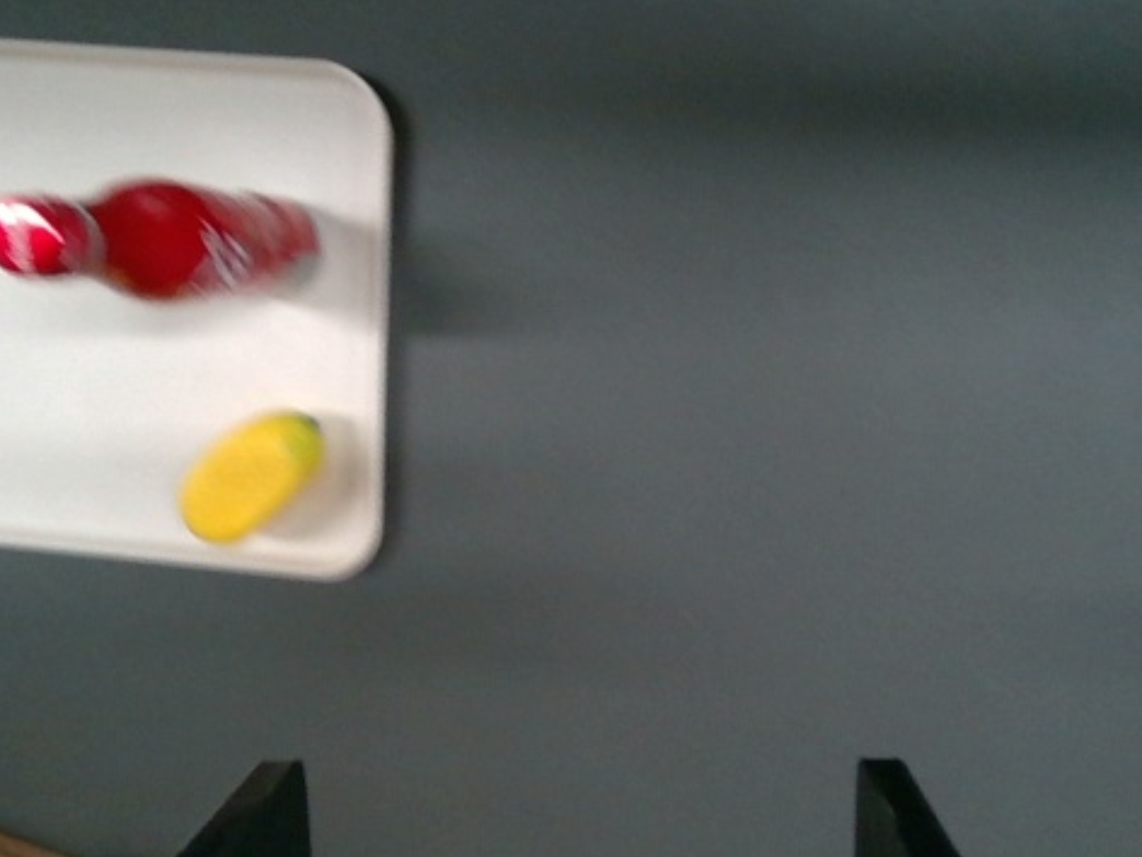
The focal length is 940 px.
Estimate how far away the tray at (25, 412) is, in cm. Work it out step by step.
Real span ~ 26.9 cm
Opposite edges: (95, 553), (129, 48)
Span in the image = sqrt((129 - 95)**2 + (553 - 48)**2) = 506 px
Depth = focal length * real span / span in the image = 940 * 26.9 / 506 = 50.0 cm
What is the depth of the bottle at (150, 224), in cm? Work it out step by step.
Real span ~ 4.5 cm
Opposite edges: (150, 180), (150, 298)
Span in the image = 298 - 180 = 118 px
Depth = focal length * real span / span in the image = 940 * 4.5 / 118 = 35.8 cm
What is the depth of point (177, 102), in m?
0.469
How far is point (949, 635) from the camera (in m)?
0.501
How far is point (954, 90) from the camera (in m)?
0.450
